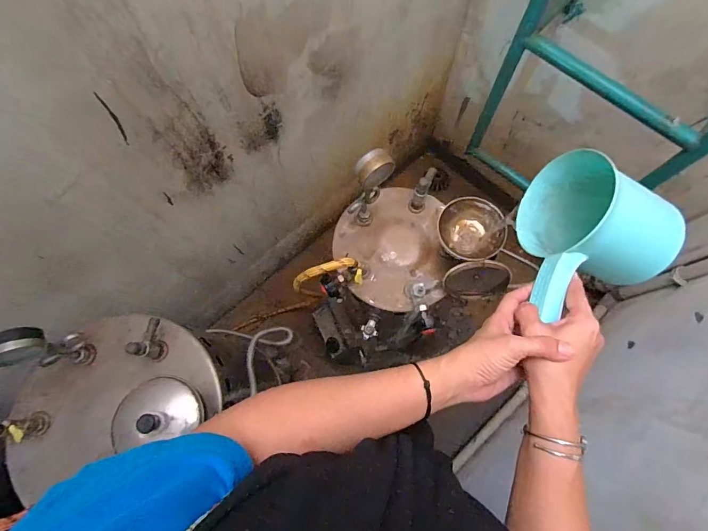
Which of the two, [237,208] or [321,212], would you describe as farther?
[321,212]

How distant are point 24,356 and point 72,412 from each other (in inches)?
6.87

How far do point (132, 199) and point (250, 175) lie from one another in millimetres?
270

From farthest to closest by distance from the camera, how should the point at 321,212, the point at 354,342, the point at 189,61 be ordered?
the point at 321,212
the point at 354,342
the point at 189,61

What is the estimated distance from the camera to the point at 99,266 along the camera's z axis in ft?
2.387

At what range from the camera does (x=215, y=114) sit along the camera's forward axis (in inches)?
26.54

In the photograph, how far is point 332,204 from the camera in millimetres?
1300

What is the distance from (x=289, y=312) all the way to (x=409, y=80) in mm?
858

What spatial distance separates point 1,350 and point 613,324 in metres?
1.331

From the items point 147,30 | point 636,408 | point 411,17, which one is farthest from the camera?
point 411,17

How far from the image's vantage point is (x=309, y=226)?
1316mm

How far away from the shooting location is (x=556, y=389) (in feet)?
1.143

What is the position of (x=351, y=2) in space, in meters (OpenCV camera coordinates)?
(-0.005, -0.473, 0.691)

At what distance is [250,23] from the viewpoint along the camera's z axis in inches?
22.90

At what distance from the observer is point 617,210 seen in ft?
1.605

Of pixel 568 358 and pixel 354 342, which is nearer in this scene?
pixel 568 358

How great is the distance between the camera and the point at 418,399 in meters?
0.355

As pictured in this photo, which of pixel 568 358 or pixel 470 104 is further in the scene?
pixel 470 104

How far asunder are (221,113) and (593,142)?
92.5 cm

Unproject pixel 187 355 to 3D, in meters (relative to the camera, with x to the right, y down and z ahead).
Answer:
(-0.278, 0.150, 0.643)

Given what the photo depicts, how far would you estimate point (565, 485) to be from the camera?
33.2 centimetres

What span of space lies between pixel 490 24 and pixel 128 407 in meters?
1.124

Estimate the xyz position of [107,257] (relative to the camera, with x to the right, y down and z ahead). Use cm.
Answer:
(-46.3, -1.5, 72.3)
